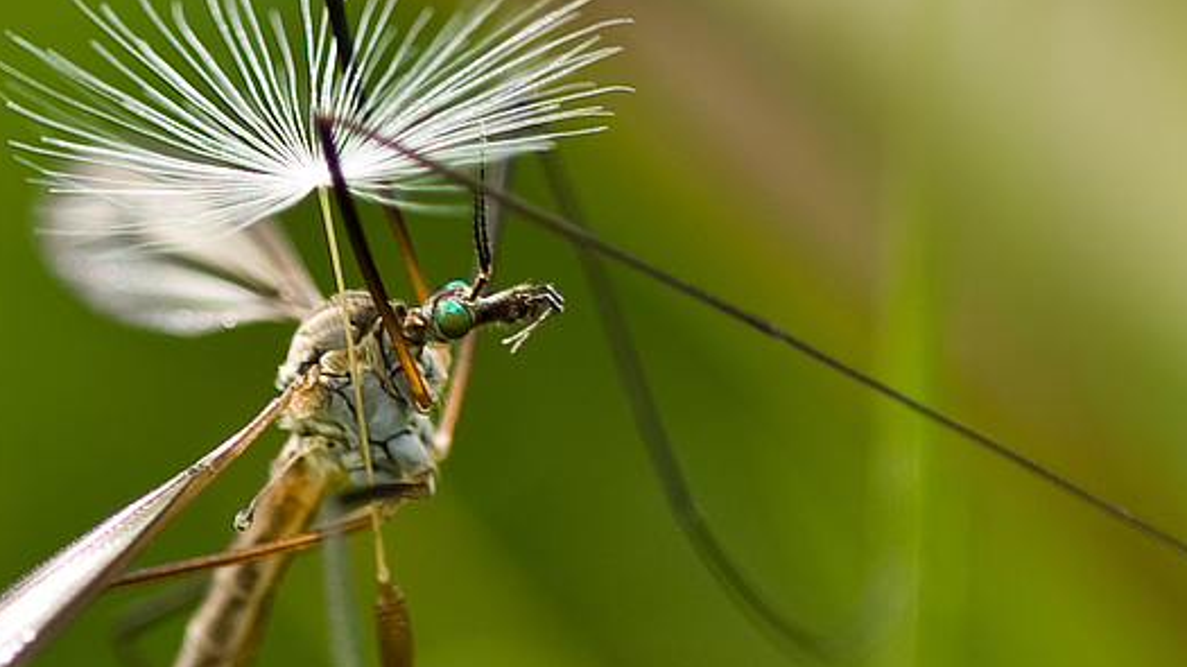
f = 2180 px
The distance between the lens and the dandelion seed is 0.05 metres.
